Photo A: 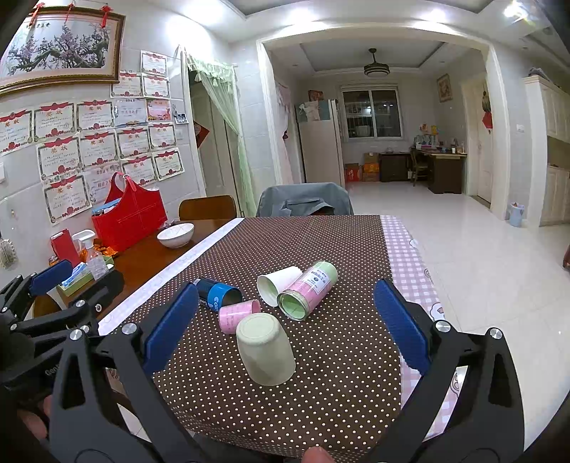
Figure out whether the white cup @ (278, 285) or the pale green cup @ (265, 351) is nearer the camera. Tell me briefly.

Going with the pale green cup.

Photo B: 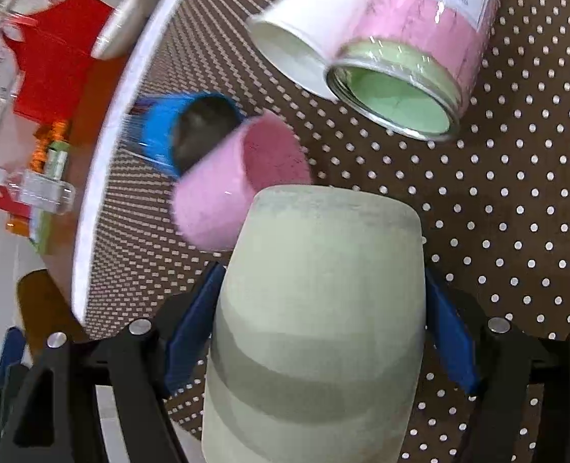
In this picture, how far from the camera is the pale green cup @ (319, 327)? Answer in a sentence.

It's about 8.5 cm away.

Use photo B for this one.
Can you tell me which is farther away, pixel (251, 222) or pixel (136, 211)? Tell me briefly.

Pixel (136, 211), I'd say.

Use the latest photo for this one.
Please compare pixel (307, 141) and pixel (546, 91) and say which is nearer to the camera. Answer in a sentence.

The nearer one is pixel (546, 91).

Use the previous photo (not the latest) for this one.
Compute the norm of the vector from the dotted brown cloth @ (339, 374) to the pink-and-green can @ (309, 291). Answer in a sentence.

They're about 16.3 cm apart.

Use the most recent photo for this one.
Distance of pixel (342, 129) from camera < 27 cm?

yes

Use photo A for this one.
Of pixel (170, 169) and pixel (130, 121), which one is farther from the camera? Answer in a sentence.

I'd go with pixel (170, 169).

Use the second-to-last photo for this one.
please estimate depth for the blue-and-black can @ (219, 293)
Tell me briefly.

Roughly 39.9 cm.

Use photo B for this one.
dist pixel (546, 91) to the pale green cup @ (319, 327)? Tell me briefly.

About 15.9 cm apart.

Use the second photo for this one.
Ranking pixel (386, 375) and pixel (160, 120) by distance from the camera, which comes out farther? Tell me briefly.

Pixel (160, 120), I'd say.

